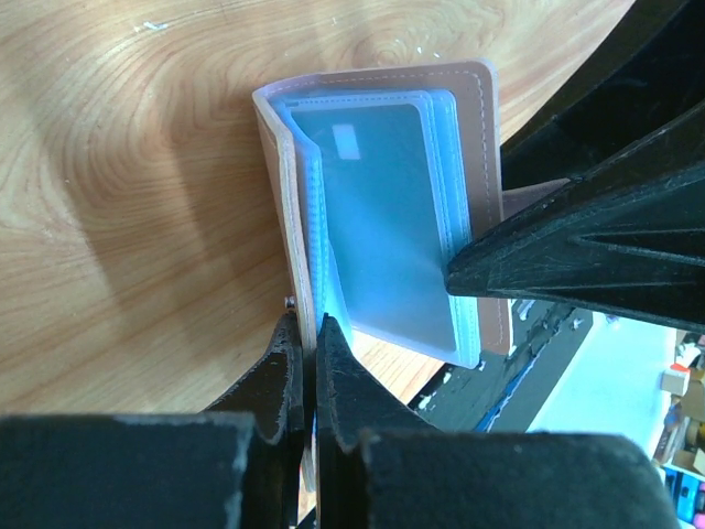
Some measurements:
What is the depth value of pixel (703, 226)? 0.123 m
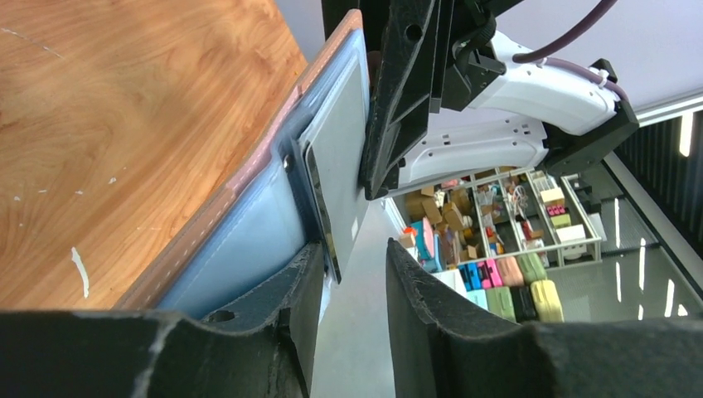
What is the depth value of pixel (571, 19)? 0.613 m
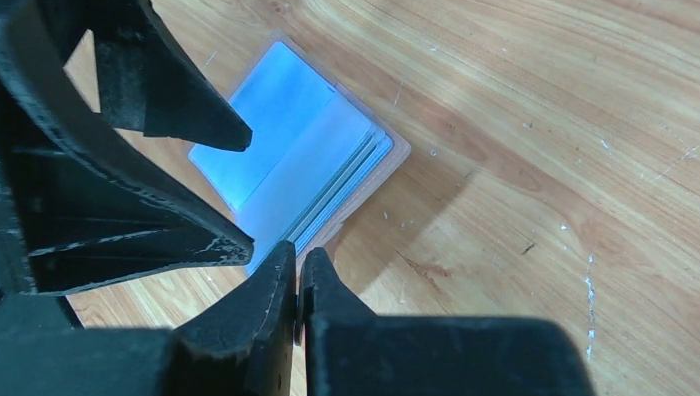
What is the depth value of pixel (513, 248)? 0.204 m
